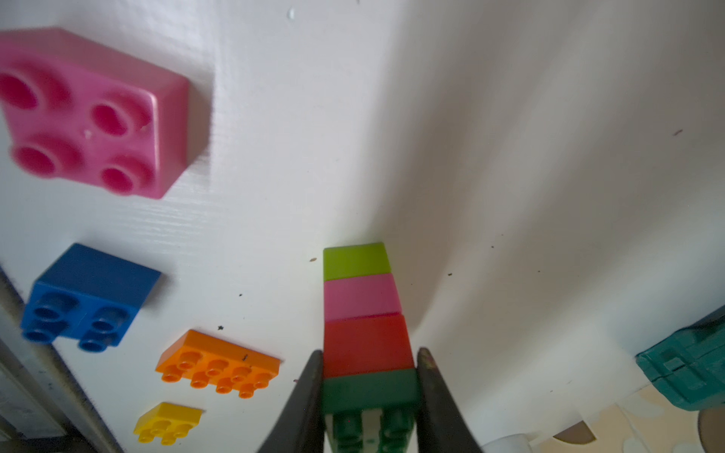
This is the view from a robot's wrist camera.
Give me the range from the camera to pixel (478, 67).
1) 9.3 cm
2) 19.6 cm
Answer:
1
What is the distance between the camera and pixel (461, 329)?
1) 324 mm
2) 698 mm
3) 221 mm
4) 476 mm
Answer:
3
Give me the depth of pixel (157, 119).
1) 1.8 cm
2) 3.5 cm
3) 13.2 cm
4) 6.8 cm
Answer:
4
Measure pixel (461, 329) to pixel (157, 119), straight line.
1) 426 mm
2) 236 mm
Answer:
2
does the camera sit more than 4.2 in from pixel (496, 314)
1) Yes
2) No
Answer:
1
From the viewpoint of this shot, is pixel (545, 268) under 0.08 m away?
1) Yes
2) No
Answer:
2
